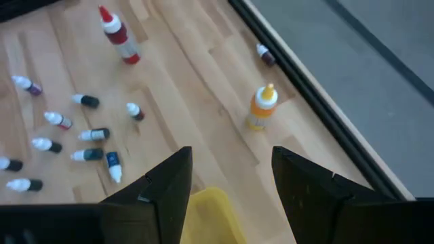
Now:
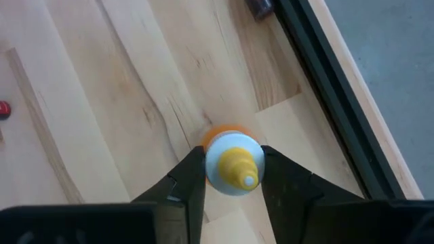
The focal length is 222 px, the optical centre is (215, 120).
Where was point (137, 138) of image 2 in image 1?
[215, 124]
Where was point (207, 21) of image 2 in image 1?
[245, 68]
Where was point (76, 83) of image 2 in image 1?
[180, 100]
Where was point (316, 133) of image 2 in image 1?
[307, 113]
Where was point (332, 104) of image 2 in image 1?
[311, 97]
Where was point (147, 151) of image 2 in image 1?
[222, 130]
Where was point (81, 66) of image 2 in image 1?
[182, 92]
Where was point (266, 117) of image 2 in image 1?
[281, 108]
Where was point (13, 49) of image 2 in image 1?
[146, 87]
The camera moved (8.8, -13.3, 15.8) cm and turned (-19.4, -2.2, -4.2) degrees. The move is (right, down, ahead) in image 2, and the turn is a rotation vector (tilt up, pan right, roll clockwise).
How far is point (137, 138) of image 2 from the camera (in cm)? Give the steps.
In image 1: (215, 124)
Lens distortion: small
Corrected for the turn = (215, 124) rotated by (19.4, 2.2, 4.2) degrees = (226, 47)
Disparity in y = 47 − 138 = -91 px
Pixels from centre = 47 − 120 = -73 px
Depth = (focal length × move down − pixels from centre × move ahead) ÷ disparity = (222 × (-13.3) − (-73) × 15.8) ÷ (-91) = (-2952.6 − (-1153.4)) ÷ (-91) = -1799.2 ÷ (-91) = 19.8 cm
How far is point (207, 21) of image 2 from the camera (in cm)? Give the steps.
In image 1: (245, 68)
Lens distortion: small
Corrected for the turn = (245, 68) rotated by (19.4, 2.2, 4.2) degrees = (267, -19)
Disparity in x = 267 − 207 = 60 px
Pixels from centre = 267 − 215 = 52 px
Depth = (focal length × move right − pixels from centre × move ahead) ÷ disparity = (222 × 8.8 − 52 × 15.8) ÷ 60 = (1953.6 − 821.6) ÷ 60 = 1132 ÷ 60 = 18.9 cm
